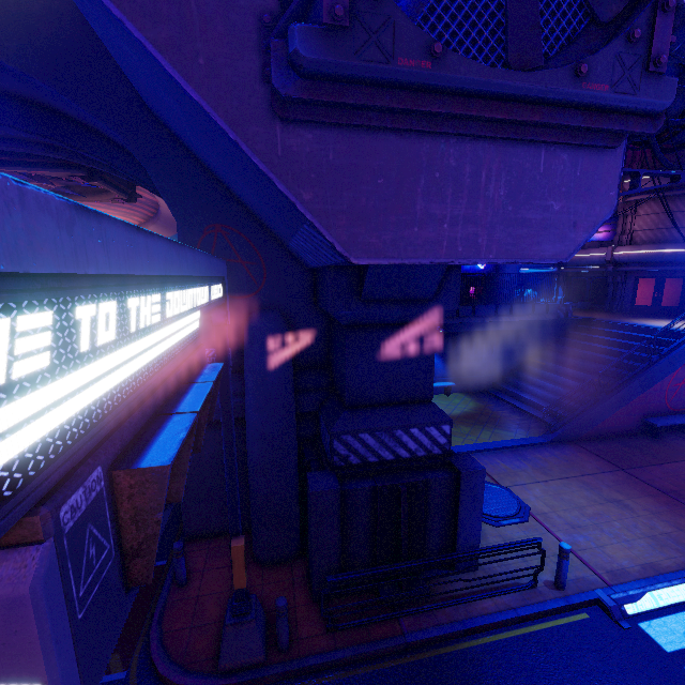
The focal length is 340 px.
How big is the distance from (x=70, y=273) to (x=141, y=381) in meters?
0.84

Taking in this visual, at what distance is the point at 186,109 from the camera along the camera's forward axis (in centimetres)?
462

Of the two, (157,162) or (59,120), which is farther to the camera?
(59,120)

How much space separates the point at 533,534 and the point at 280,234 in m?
10.3

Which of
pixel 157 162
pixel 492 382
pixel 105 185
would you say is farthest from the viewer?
pixel 492 382

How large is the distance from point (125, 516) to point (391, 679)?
746 cm

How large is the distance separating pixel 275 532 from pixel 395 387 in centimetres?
459

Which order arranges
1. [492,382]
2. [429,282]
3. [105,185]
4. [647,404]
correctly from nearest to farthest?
[429,282] < [105,185] < [647,404] < [492,382]

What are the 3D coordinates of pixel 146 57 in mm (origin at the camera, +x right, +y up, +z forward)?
(-2296, 3335, 4004)

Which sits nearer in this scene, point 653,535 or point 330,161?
point 330,161

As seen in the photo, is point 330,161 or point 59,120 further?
point 59,120

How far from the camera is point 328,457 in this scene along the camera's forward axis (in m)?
7.95

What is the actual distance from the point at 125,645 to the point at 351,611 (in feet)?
14.9

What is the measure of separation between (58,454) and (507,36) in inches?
187

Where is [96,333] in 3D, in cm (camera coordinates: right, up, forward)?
(-99, 4, 139)

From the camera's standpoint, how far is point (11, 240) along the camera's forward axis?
2.90ft

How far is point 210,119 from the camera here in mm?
3746

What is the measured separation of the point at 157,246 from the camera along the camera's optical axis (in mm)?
2064

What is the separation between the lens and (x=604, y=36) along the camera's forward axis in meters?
3.67

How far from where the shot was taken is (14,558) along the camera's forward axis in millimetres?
942

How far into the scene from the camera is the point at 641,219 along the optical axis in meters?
23.4

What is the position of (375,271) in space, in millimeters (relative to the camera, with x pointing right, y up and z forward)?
(621, 1354, 6516)

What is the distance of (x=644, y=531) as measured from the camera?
952 cm
